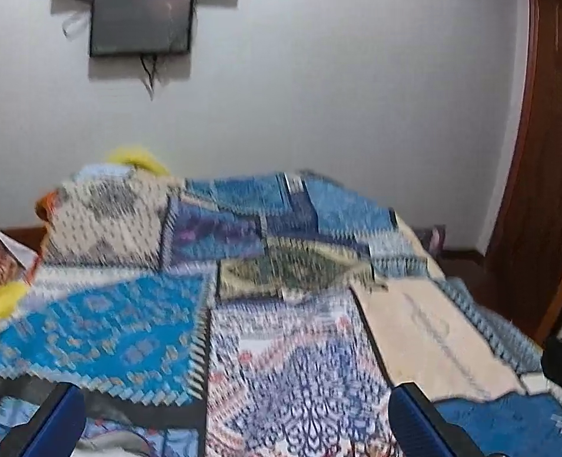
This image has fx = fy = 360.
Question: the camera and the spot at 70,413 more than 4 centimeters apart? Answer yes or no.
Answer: Yes.

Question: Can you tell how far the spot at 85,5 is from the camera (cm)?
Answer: 109.8 centimeters.

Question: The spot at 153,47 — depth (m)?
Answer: 1.202 meters.

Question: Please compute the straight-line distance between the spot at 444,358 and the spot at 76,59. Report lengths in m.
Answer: 1.534 meters.

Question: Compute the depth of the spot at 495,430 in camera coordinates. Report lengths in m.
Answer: 0.216 meters.

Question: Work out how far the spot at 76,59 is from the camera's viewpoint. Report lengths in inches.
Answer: 46.3 inches.

